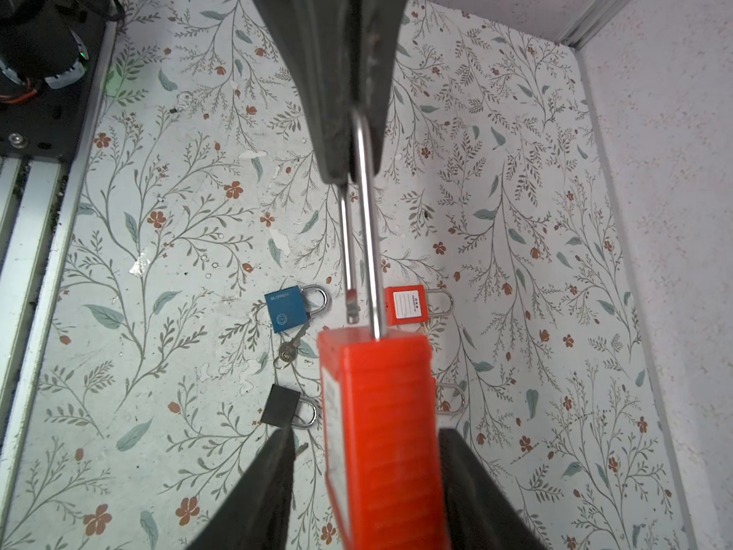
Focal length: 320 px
Between pixel [110, 49] and pixel [49, 214], the object deeper in the scene is pixel [110, 49].
Pixel [118, 527] appears at a camera distance of two hundred fifty-four millimetres.
The range from the camera to the ringed silver key located at [290, 349] is three hundred twenty millimetres.
The depth at pixel [584, 78] is five hundred eighty-seven millimetres.
Pixel [49, 214] and the ringed silver key located at [290, 349] sit about two hundred forty-eight millimetres from each other.
Measured from the camera, pixel [25, 488] is two hundred forty-three millimetres away.
